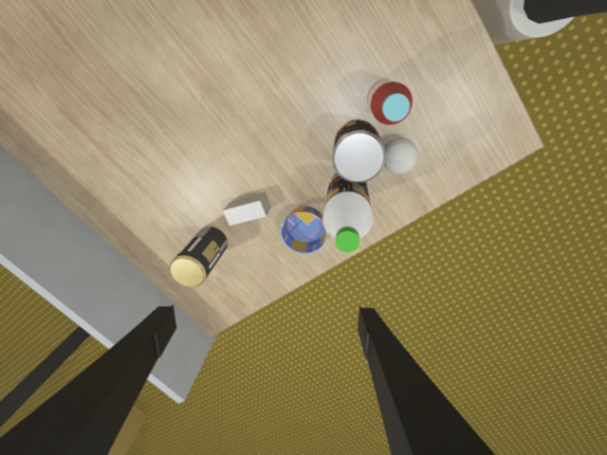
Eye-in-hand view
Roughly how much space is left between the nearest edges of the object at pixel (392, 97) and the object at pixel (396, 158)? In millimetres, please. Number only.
35
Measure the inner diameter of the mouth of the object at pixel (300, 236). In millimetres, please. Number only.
83
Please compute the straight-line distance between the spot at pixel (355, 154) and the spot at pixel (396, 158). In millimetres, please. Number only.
87
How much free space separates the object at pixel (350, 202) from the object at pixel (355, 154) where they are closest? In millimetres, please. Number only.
7
